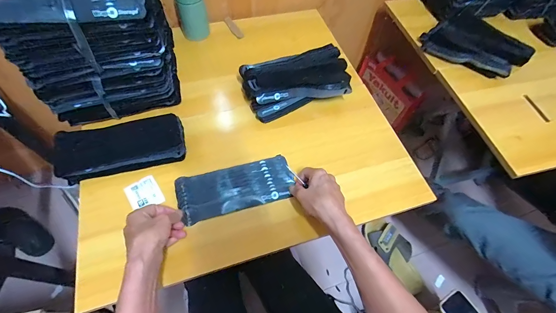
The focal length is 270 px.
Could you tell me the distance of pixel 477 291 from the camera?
2.861ft

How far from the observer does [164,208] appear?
434 mm

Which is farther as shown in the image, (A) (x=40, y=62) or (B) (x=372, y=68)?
(B) (x=372, y=68)

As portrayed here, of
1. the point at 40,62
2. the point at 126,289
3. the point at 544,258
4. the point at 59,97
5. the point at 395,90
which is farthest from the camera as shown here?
the point at 395,90

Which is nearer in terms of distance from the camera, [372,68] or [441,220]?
[441,220]

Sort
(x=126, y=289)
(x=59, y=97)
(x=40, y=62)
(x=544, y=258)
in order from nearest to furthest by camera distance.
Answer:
(x=126, y=289) < (x=40, y=62) < (x=59, y=97) < (x=544, y=258)

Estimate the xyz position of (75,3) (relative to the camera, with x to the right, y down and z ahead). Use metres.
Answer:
(-0.274, -0.207, 0.368)

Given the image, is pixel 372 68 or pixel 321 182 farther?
pixel 372 68

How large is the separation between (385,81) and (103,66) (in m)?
0.87

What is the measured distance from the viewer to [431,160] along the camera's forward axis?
117.4cm

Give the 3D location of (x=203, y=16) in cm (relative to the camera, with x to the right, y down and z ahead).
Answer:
(-17.6, -33.3, 64.6)

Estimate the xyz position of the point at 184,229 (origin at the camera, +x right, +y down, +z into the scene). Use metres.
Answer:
(-0.150, 0.117, 0.436)

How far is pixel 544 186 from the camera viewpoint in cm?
87.9

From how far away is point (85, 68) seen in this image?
434mm

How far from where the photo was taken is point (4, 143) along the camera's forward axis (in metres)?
0.72

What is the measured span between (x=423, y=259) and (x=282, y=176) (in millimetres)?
698

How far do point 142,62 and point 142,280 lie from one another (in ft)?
1.13

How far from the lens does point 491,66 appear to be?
65.5 centimetres

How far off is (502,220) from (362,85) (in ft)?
1.54

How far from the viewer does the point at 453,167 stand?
112.3cm

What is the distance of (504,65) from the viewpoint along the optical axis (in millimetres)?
649

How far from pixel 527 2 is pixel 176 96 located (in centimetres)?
104.3

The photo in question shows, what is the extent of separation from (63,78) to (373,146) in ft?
1.89
